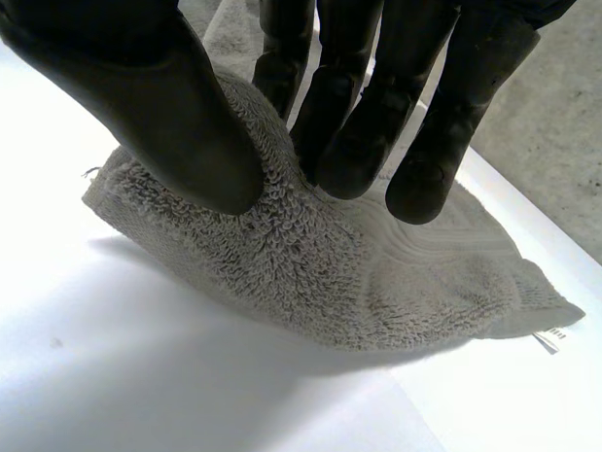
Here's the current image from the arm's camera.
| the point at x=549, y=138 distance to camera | 23.2 inches |
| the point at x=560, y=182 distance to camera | 23.0 inches |
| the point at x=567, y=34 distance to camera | 22.1 inches |
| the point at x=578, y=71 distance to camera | 21.9 inches |
